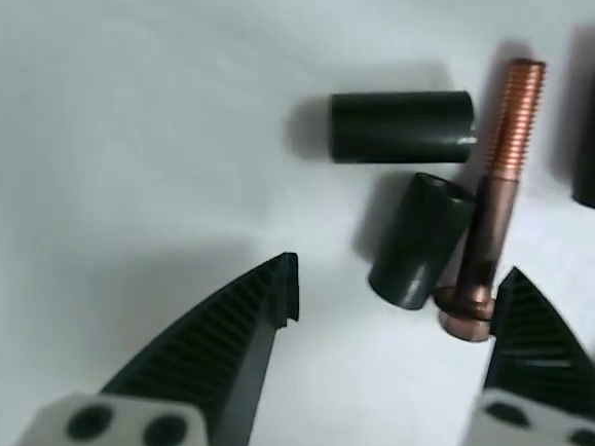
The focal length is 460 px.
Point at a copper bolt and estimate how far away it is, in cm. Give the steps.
Position in the image: (465, 303)
Opposite edges: (457, 336), (517, 59)
Apparent size = √((517 − 457)² + (336 − 59)²) = 283 px
True size ≈ 7.4 cm
Depth = focal length × true size / apparent size = 460 × 7.4 / 283 = 12.0 cm
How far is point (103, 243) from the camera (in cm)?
13.3
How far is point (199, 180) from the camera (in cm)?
12.5
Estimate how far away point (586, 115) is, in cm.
11.3
